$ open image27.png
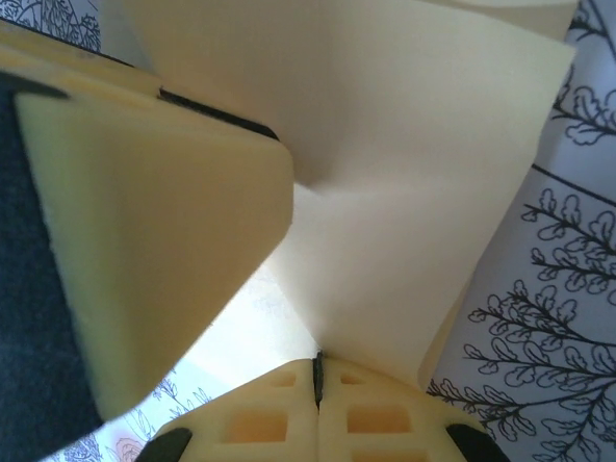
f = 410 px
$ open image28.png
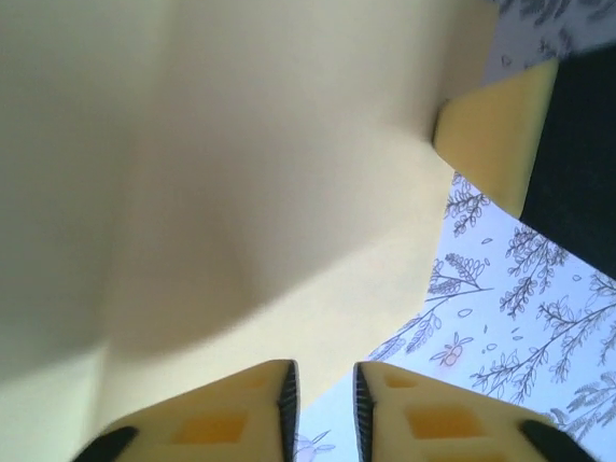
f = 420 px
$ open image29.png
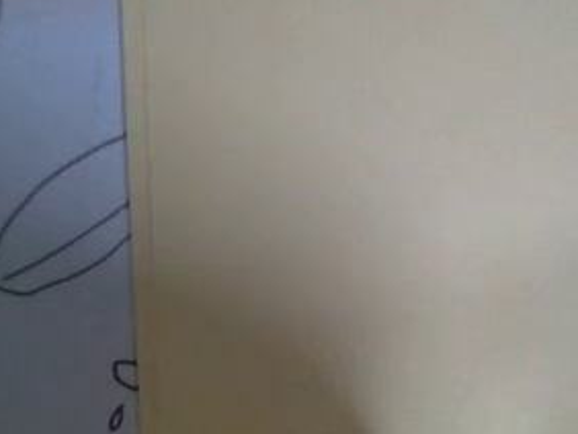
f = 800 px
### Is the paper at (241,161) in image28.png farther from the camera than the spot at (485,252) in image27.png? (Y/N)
Y

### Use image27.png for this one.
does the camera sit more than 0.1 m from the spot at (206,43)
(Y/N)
N

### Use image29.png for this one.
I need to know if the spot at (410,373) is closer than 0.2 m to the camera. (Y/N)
Y

